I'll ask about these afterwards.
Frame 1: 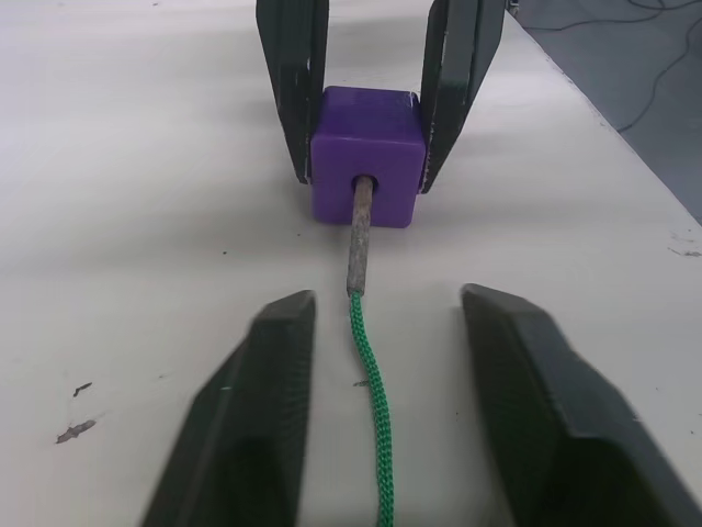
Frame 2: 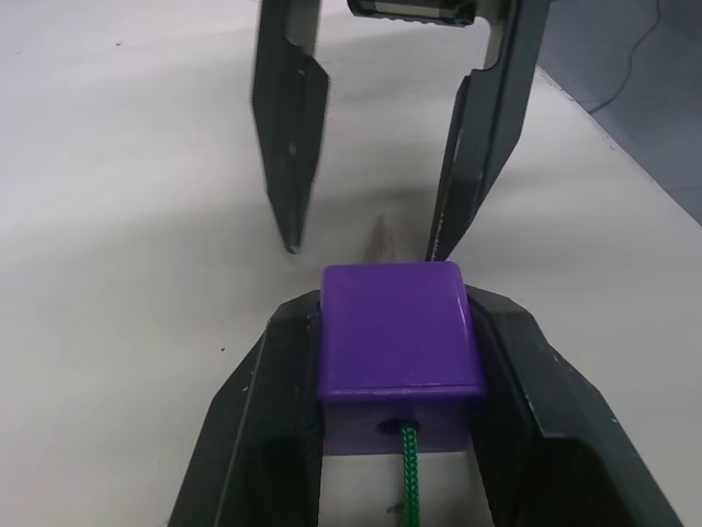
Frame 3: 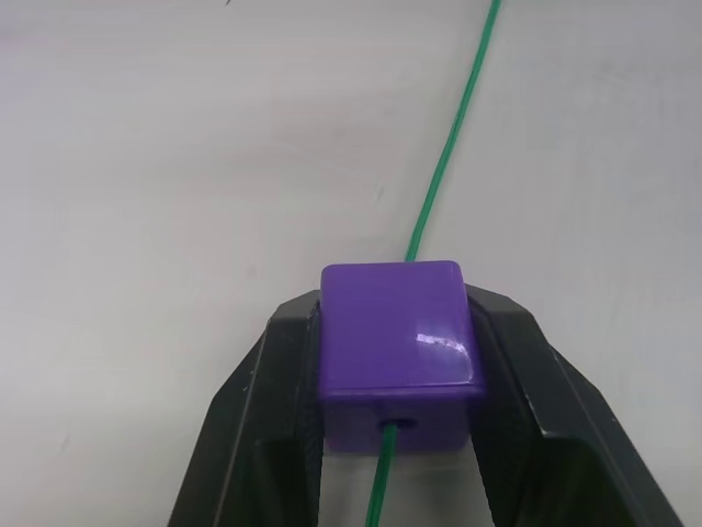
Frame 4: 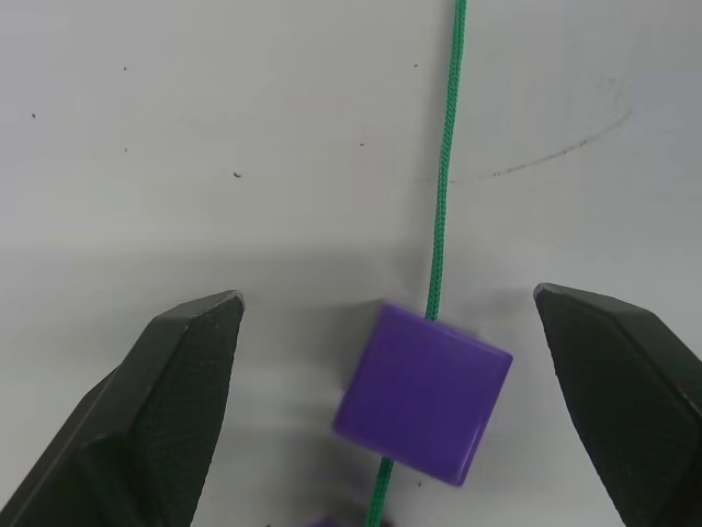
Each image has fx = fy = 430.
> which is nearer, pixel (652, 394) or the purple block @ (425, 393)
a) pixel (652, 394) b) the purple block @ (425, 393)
a)
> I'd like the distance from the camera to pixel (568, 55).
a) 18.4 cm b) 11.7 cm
b)
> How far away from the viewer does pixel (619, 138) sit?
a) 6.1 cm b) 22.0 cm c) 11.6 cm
c)
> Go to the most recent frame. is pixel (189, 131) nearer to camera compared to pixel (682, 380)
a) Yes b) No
b)
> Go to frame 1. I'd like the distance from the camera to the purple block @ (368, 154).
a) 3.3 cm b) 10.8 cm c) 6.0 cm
b)
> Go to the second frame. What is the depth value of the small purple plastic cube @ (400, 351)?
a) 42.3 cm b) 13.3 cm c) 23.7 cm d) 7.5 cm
d)
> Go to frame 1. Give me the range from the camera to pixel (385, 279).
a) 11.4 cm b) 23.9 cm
a)
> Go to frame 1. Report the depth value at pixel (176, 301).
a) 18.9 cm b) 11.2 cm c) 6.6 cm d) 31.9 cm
b)
